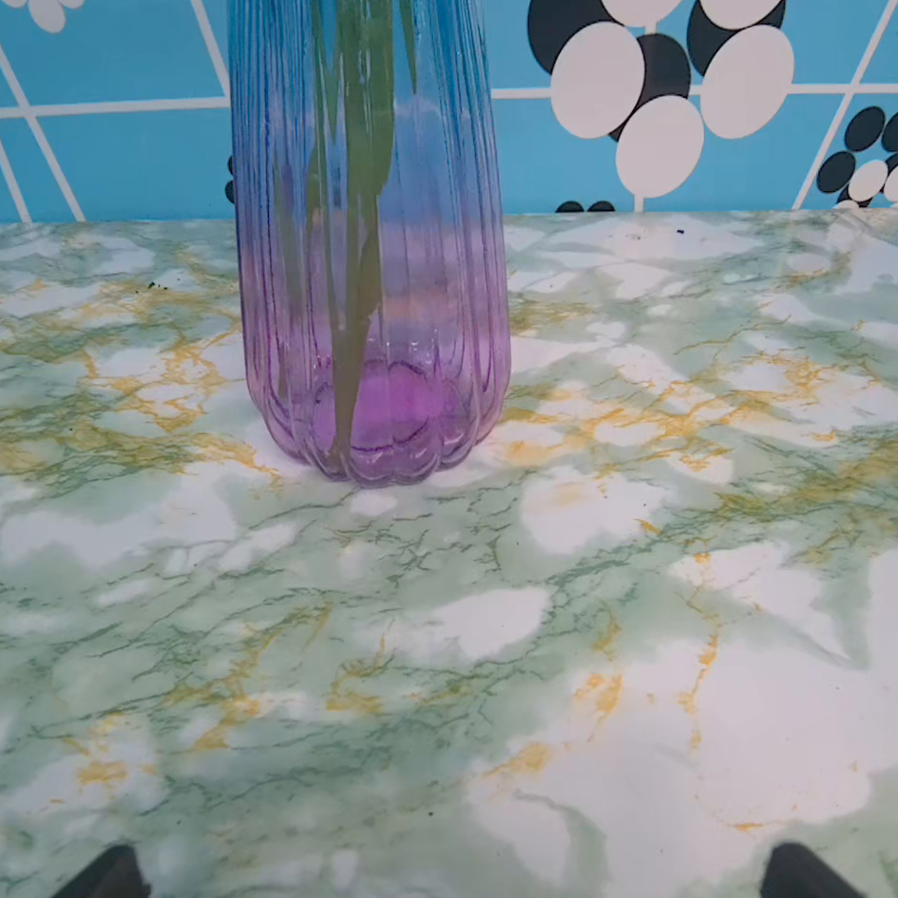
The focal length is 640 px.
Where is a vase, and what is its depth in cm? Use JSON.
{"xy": [364, 114], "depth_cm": 18.8}
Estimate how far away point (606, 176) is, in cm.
41.6
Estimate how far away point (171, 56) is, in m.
0.352
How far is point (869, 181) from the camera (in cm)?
43.7
